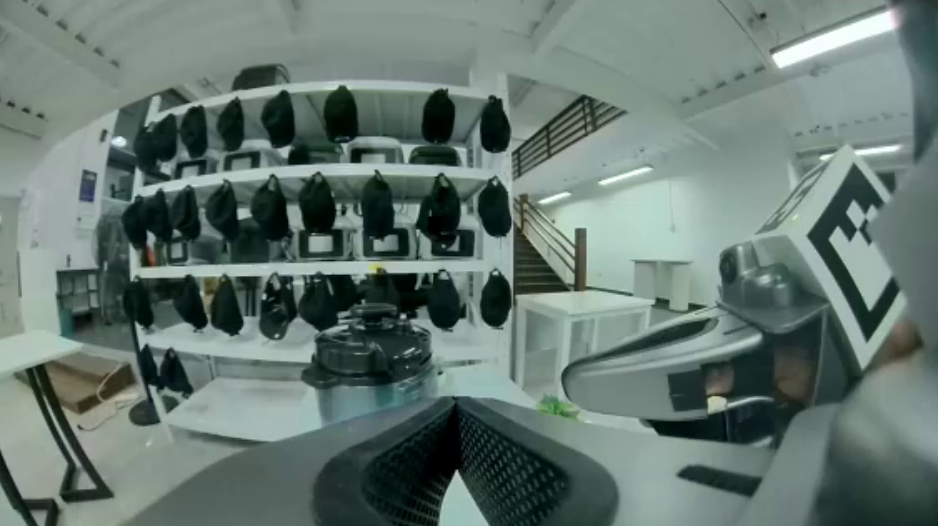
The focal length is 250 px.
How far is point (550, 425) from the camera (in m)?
0.07
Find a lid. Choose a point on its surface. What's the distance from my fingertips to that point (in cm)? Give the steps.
Where the fingertips would meet: pixel (469, 389), depth ≈ 11.0 cm
Lid: pixel (379, 348), depth ≈ 41.6 cm
Ahead = object depth - fingertip depth = 41.6 - 11.0 = 30.6 cm
Right of the fingertips ≈ -13.3 cm
Down from the fingertips ≈ 7.7 cm
Total distance = sqrt(ahead^2 + right^2 + down^2) = sqrt(30.6^2 + (-13.3)^2 + 7.7^2) = 34.2 cm
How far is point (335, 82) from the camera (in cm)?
94.0
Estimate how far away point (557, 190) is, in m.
5.64
